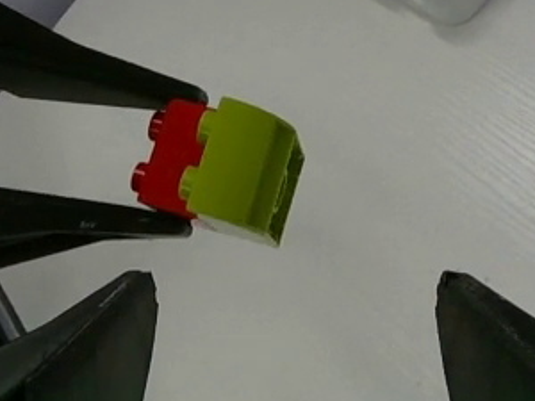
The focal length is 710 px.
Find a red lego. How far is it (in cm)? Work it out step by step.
Location: (179, 150)
Edge pixels: (160, 208), (176, 101)
Size in the image = √((176 − 160)² + (208 − 101)²) = 108 px
Actual size ≈ 3.1 cm
Depth = focal length × actual size / size in the image = 710 × 3.1 / 108 = 20.4 cm
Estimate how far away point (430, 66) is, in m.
0.46
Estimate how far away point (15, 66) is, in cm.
18.9
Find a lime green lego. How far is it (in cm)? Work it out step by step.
Location: (241, 182)
Edge pixels: (225, 223), (264, 111)
Size in the image = √((264 − 225)² + (223 − 111)²) = 119 px
Actual size ≈ 3.2 cm
Depth = focal length × actual size / size in the image = 710 × 3.2 / 119 = 19.1 cm
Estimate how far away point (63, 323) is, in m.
0.11
